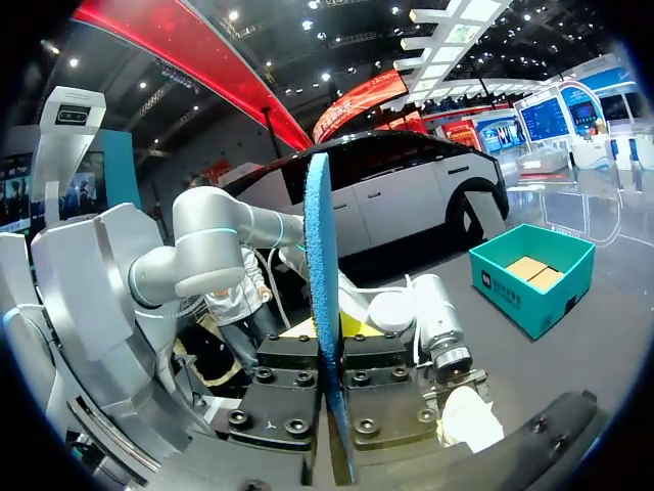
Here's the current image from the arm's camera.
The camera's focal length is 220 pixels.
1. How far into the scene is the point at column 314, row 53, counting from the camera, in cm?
I'd estimate 417.9 cm.
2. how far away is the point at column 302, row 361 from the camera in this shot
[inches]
2.9 in from the camera.
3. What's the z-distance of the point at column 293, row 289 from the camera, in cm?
I'd estimate 274.1 cm.
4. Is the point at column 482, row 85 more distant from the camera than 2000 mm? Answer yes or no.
yes
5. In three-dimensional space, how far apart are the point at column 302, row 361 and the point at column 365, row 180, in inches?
101.6 in
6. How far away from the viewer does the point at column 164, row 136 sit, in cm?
468.7 cm, roughly.
